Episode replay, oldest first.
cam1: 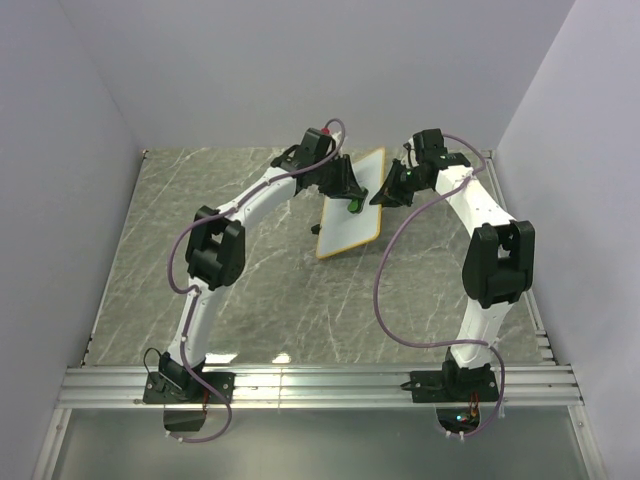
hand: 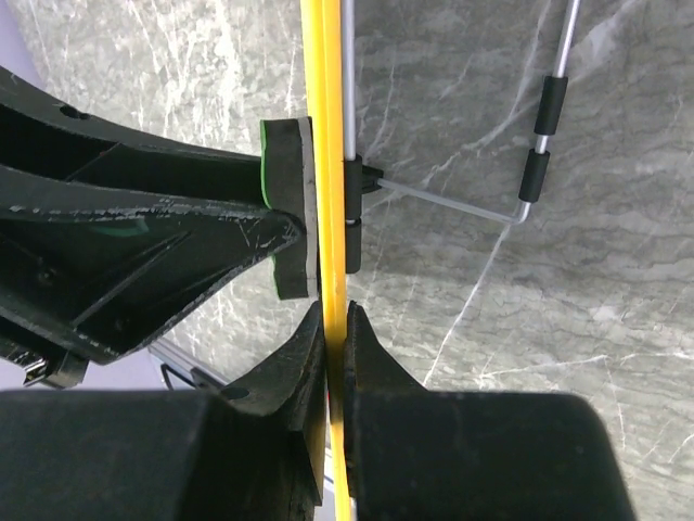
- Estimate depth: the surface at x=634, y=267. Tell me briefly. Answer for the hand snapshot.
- Depth: 22 centimetres.
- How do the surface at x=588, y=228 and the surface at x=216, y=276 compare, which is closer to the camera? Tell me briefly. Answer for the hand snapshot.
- The surface at x=216, y=276 is closest.
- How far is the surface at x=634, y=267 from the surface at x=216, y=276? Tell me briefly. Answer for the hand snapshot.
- approx 20 centimetres
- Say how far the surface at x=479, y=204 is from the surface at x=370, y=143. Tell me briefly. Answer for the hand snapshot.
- The distance is about 9 centimetres.
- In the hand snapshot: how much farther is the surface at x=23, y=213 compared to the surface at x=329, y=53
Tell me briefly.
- 3 centimetres farther.
